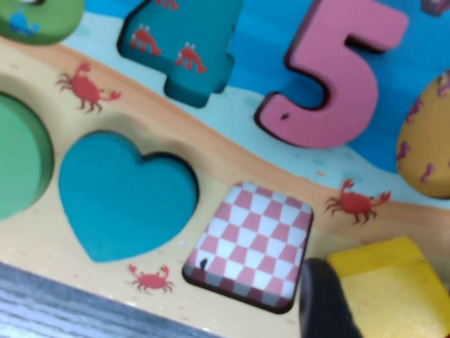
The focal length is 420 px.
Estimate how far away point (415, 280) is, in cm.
10.7
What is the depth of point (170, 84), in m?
0.11
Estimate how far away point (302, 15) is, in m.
0.10
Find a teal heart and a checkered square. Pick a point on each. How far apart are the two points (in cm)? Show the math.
Teal heart: pixel (129, 202), depth ≈ 10.9 cm
Checkered square: pixel (247, 253), depth ≈ 12.2 cm
Gap in the image plane ≈ 3.5 cm
Depth gap = 12.2 - 10.9 = 1.3 cm
Distance = √(gap in the image plane² + depth gap²) = √(3.5² + 1.3²) = 3.7 cm
